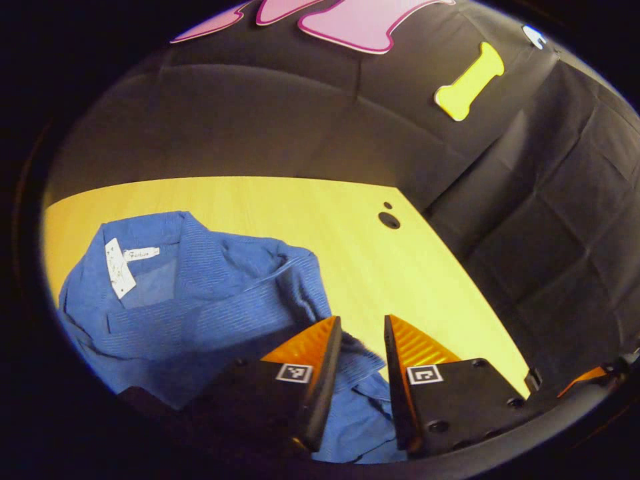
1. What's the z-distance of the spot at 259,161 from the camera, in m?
Roughly 0.35 m.
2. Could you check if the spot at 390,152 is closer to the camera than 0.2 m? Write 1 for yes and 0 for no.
0
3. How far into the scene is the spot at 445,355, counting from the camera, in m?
Roughly 0.08 m.
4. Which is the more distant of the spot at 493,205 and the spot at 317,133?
The spot at 493,205.
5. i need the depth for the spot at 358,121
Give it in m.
Roughly 0.33 m.
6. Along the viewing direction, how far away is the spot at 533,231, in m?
Roughly 0.43 m.
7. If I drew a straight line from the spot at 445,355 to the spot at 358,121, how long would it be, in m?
Roughly 0.41 m.
